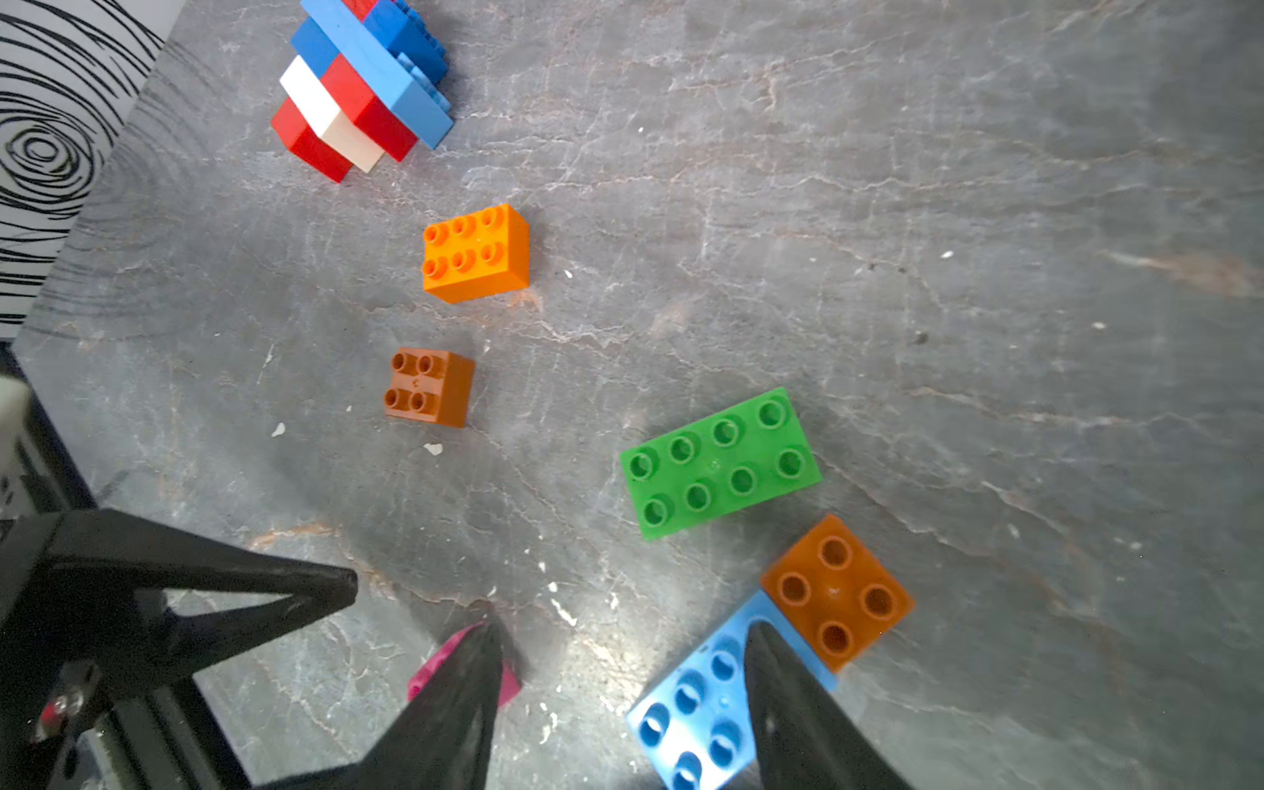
1. From this vantage point, how far off is the orange brick located at (844, 602)?
A) 5.3 inches
B) 17.5 inches
C) 7.9 inches
D) 11.7 inches
A
2. Find the depth of the green brick located at (735, 459).
A) 10.8 inches
B) 1.9 inches
C) 3.4 inches
D) 6.0 inches
D
